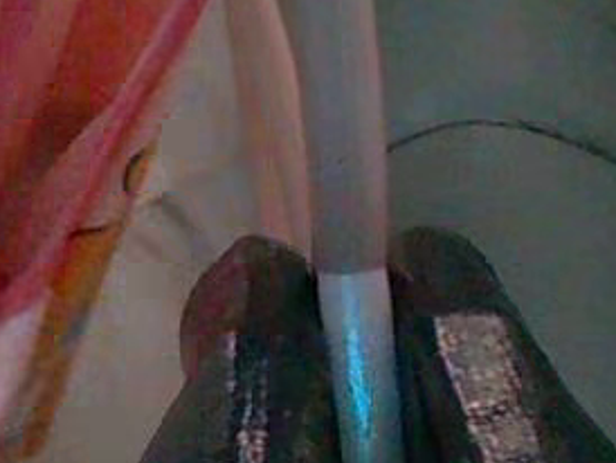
| the spot at x=412, y=461 z distance from camera | 7.0 cm |
| larger camera distance the spot at x=484, y=138 or the spot at x=261, y=270 | the spot at x=484, y=138 |
| the spot at x=385, y=291 to the spot at x=412, y=461 dist | 1.6 cm |
| camera range to the spot at x=385, y=291 | 8.0 cm |
| the spot at x=529, y=461 distance to camera | 6.4 cm |
| lens-to-spot at x=435, y=304 distance | 7.5 cm |
